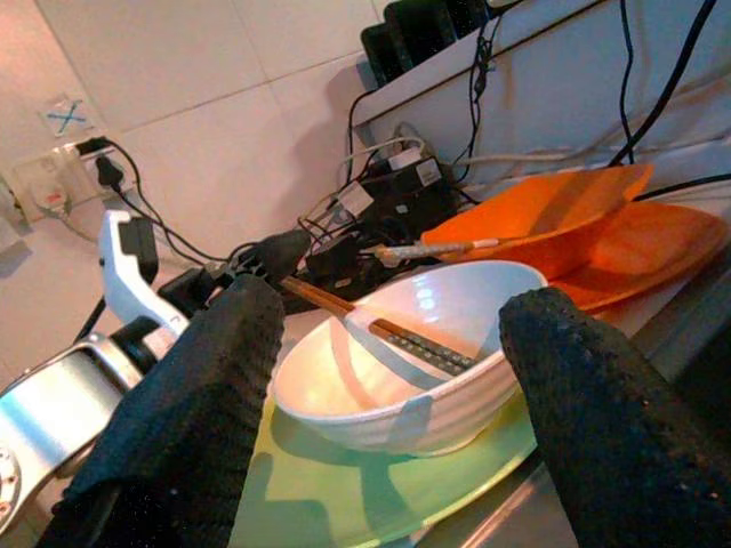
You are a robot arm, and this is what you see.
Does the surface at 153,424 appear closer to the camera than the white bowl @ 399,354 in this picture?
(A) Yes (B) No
A
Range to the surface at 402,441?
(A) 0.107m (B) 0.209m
B
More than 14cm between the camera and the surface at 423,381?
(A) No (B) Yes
B
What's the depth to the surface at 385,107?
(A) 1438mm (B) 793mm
B
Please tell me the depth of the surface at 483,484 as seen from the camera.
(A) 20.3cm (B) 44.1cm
A
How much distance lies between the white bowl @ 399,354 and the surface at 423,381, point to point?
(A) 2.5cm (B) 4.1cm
A
